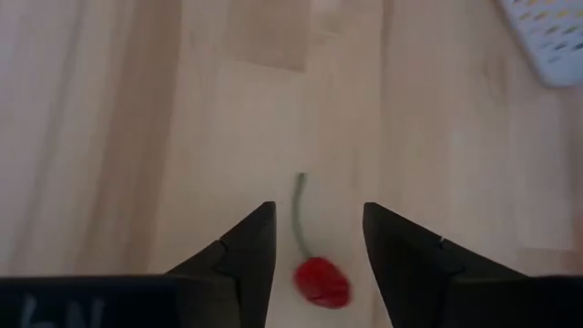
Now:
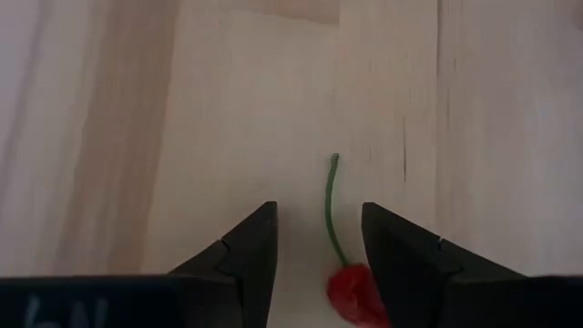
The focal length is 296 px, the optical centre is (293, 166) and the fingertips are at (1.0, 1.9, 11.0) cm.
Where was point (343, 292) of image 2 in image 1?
[307, 279]
